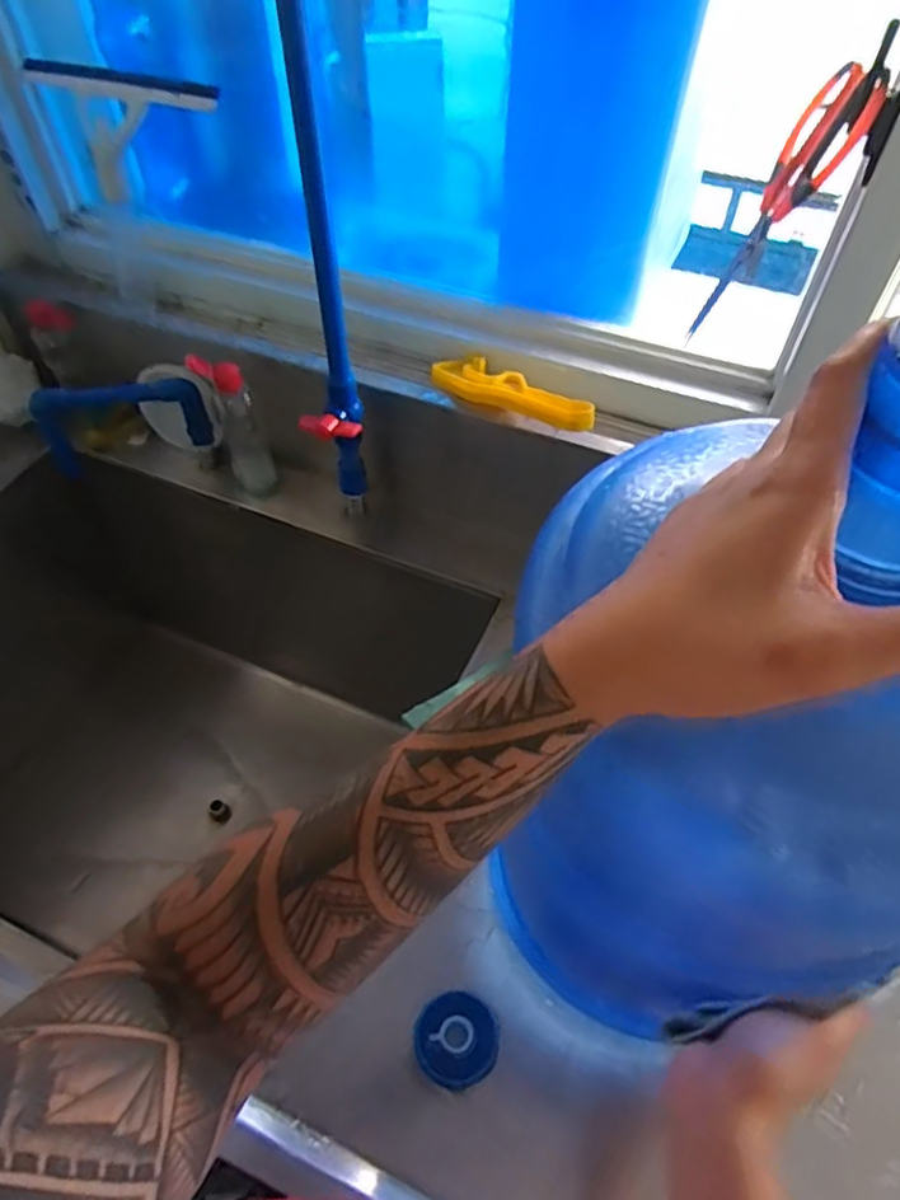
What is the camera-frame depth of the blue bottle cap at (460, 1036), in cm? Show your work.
Edge pixels: (455, 990), (455, 1093)
Physical span across the view ≈ 7.3 cm
Span in pixels = 1093 - 990 = 103 px
Focal length ≈ 740 px
Distance from the camera = focal length × physical span / span in pixels = 740 × 7.3 / 103 = 52.4 cm
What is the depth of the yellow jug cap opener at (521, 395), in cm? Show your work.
Edge pixels: (432, 364), (592, 430)
Physical span across the view ≈ 17.0 cm
Span in pixels = √((592 - 432)² + (430 - 364)²) = 173 px
Distance from the camera = focal length × physical span / span in pixels = 740 × 17.0 / 173 = 72.7 cm
